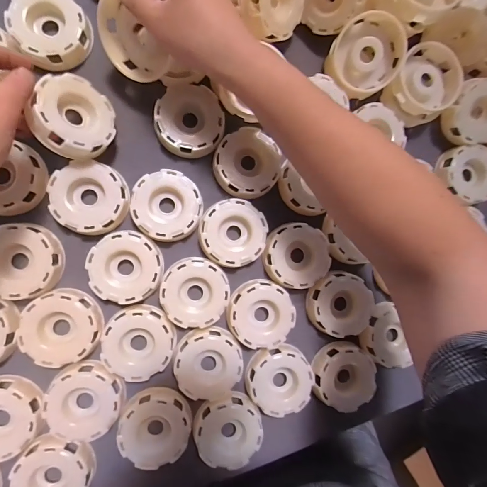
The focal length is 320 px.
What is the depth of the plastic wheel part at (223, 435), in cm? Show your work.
Edges: (232, 391), (232, 470)
Real size: about 7.7 cm
Apparent size = 470 - 391 = 79 px
Distance = focal length * real size / apparent size = 320 * 7.7 / 79 = 31.2 cm
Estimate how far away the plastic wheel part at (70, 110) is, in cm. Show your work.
Edges: (25, 116), (115, 116)
Real size: about 7.7 cm
Apparent size = 115 - 25 = 90 px
Distance = focal length * real size / apparent size = 320 * 7.7 / 90 = 27.4 cm
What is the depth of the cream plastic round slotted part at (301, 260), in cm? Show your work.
Edges: (262, 258), (331, 258)
Real size: about 6.9 cm
Apparent size = 331 - 262 = 69 px
Distance = focal length * real size / apparent size = 320 * 6.9 / 69 = 32.0 cm
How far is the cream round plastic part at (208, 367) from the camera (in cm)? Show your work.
Edges: (209, 327), (209, 400)
Real size: about 7.0 cm
Apparent size = 400 - 327 = 73 px
Distance = focal length * real size / apparent size = 320 * 7.0 / 73 = 30.7 cm
